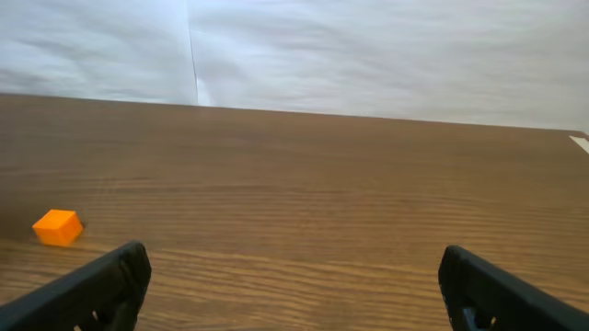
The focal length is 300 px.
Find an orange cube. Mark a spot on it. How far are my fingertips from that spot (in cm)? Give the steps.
Where the fingertips would meet: pixel (293, 261), depth ≈ 9.9 cm
Orange cube: pixel (58, 226), depth ≈ 30.5 cm
Forward = object depth - fingertip depth = 30.5 - 9.9 = 20.6 cm
Right of the fingertips ≈ -24.0 cm
Down from the fingertips ≈ 2.9 cm
Straight-line distance = sqrt(forward^2 + right^2 + down^2) = sqrt(20.6^2 + (-24.0)^2 + 2.9^2) = 31.8 cm
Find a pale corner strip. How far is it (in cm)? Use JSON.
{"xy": [582, 142], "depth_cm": 57.3}
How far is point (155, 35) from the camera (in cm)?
56.6
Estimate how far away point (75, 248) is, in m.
0.310
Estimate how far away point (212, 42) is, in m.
0.565
